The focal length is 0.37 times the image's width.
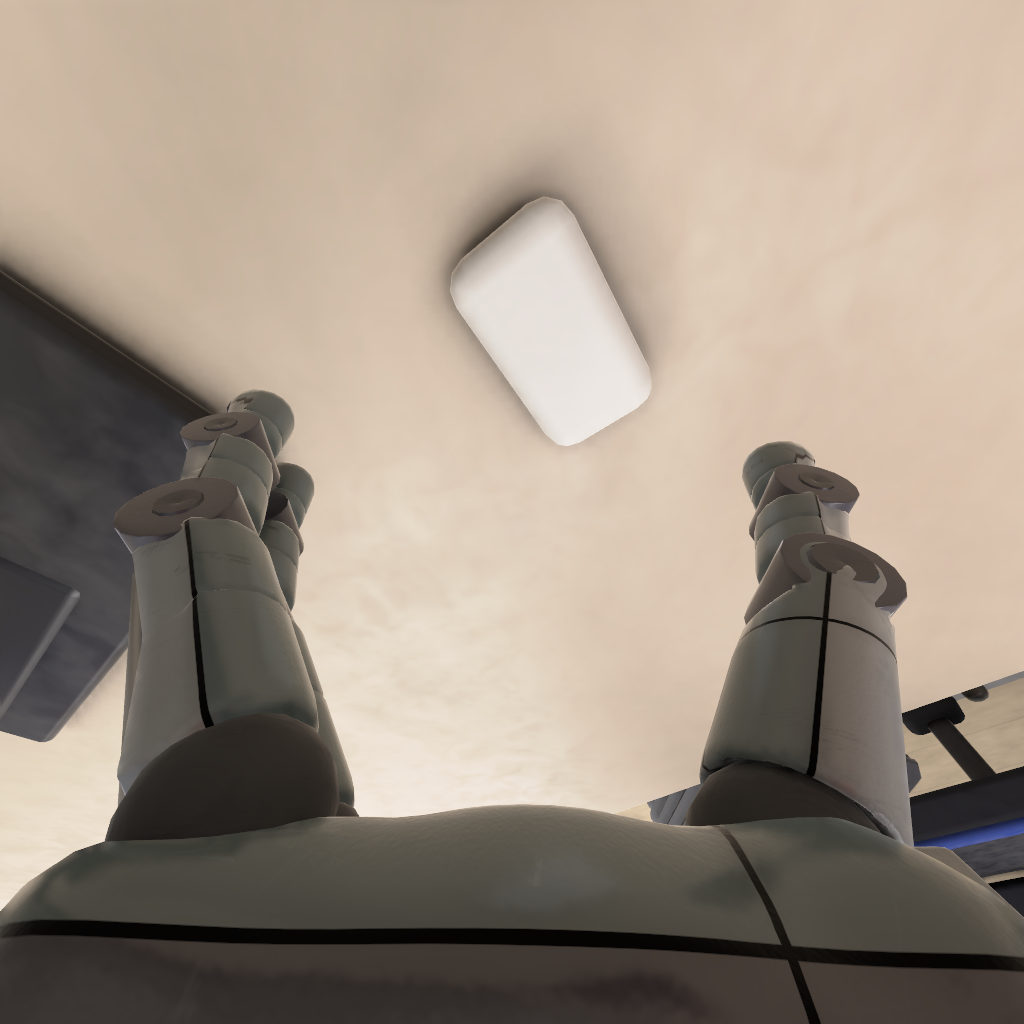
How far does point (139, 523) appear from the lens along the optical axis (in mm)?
65

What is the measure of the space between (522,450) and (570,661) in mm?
230

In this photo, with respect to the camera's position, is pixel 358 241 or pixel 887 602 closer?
pixel 887 602

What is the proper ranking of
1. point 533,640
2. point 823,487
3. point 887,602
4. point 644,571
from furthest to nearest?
1. point 533,640
2. point 644,571
3. point 823,487
4. point 887,602

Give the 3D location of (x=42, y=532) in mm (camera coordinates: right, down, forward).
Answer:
(-300, 13, 268)

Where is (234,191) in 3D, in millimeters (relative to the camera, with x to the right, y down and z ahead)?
(-124, -143, 187)

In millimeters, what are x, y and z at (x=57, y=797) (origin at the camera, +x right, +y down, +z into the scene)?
(-594, 373, 548)

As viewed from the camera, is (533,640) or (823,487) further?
(533,640)

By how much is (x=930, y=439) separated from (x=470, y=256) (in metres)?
0.304

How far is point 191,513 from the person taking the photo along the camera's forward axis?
6.8 centimetres

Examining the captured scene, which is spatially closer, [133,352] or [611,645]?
[133,352]

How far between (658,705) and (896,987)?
0.478 meters

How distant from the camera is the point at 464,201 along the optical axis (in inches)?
7.50

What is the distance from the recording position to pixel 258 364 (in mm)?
231

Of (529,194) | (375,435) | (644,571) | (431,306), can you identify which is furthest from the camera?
(644,571)

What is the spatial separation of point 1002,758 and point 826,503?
3.578 metres

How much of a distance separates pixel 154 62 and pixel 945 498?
1.615 ft

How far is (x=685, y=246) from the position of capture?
20.3 cm

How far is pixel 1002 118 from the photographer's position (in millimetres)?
178

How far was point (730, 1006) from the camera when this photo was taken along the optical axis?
0.023 metres

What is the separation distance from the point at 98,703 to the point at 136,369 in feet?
1.312

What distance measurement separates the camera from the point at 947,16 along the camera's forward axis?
0.527 ft

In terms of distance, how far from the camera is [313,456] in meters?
0.265
